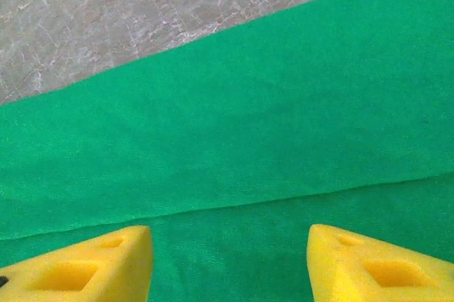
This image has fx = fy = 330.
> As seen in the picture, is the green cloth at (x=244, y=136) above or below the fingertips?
above
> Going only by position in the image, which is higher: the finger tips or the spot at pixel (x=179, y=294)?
the finger tips
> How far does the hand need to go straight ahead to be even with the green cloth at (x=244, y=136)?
64 mm
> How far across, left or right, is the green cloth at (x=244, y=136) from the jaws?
7 mm right
